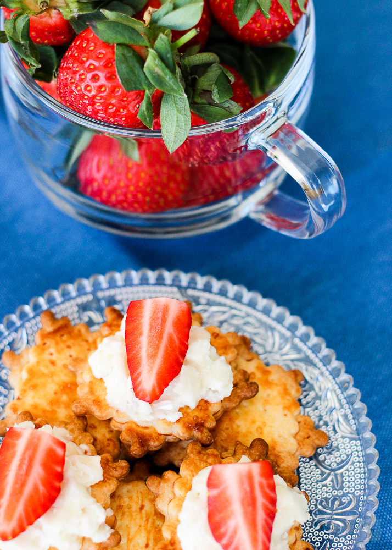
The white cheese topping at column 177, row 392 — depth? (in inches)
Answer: about 10.8 inches
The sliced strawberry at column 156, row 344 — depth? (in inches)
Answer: about 10.9 inches
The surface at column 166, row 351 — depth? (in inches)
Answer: about 10.9 inches
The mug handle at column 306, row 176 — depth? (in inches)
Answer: about 11.0 inches
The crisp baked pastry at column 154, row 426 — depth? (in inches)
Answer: about 10.8 inches
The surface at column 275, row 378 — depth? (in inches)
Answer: about 11.6 inches
